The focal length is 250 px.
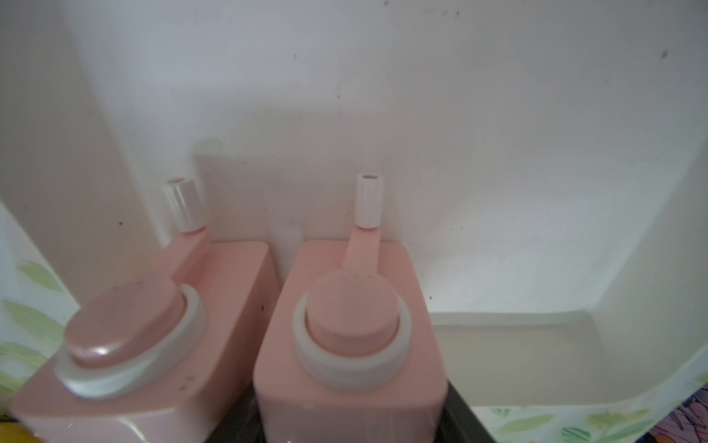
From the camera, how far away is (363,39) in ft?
0.289

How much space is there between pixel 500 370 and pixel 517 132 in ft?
0.437

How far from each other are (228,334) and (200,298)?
0.069 ft

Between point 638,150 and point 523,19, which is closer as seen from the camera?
point 523,19

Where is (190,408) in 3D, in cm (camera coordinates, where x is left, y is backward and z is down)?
(4.4, -6.9, 4.6)

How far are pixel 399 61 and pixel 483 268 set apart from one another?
10.8 cm

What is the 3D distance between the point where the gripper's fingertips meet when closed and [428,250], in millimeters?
70

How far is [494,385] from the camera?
0.151m

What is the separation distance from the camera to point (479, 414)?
22.5 cm

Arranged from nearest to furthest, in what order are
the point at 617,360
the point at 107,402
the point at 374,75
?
the point at 107,402 → the point at 374,75 → the point at 617,360

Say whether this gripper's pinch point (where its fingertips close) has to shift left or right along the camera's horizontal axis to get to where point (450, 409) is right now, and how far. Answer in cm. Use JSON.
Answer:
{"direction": "right", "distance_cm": 2.7}

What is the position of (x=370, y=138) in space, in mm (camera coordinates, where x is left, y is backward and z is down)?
(-10, -105, -36)

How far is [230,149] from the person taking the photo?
106mm

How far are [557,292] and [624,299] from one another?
3.3 cm

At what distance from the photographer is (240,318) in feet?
0.307

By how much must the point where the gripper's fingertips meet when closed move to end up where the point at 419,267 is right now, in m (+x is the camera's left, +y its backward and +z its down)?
(-0.039, -0.043, -0.032)

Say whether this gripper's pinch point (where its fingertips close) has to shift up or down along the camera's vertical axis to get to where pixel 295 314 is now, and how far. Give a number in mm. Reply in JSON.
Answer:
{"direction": "up", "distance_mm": 28}

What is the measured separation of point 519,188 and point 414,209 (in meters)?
0.049

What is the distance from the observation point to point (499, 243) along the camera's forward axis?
0.132 m

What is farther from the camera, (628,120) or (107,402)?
(628,120)

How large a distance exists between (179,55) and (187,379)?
10.2 centimetres

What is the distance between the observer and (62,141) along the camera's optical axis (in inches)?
3.51

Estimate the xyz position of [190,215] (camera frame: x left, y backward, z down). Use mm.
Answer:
(68, -107, -6)

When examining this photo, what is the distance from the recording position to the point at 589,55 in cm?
9.2

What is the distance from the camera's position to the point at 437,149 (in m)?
0.107

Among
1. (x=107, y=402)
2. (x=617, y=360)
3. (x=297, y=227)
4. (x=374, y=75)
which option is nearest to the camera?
(x=107, y=402)
